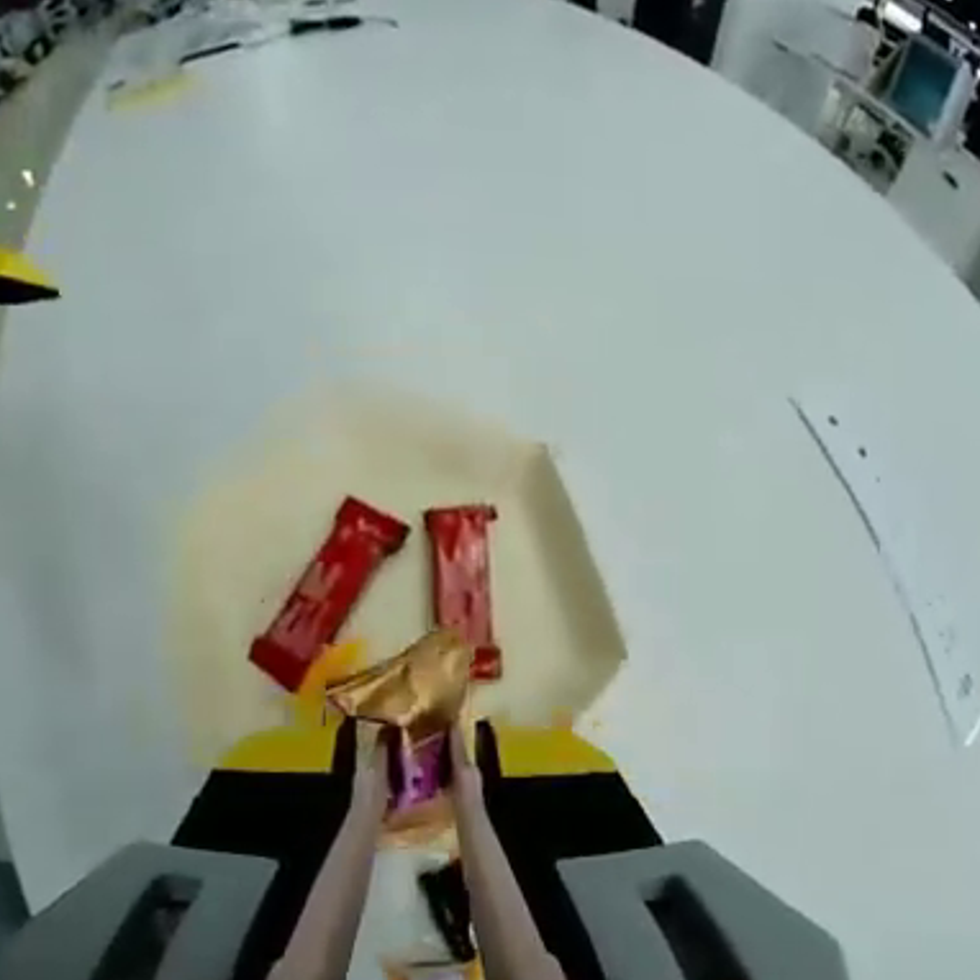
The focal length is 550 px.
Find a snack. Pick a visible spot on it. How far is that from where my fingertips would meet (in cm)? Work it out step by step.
Where the fingertips would meet: pixel (467, 706), depth: about 12.8 cm
Snack: pixel (363, 537), depth: about 26.1 cm
Ahead = object depth - fingertip depth = 26.1 - 12.8 = 13.3 cm
Right of the fingertips: about -4.0 cm
Down from the fingertips: about -3.0 cm
Distance = sqrt(ahead^2 + right^2 + down^2) = sqrt(13.3^2 + (-4.0)^2 + (-3.0)^2) = 14.2 cm
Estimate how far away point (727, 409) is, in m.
0.327
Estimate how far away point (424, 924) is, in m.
0.188
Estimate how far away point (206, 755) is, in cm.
22.5
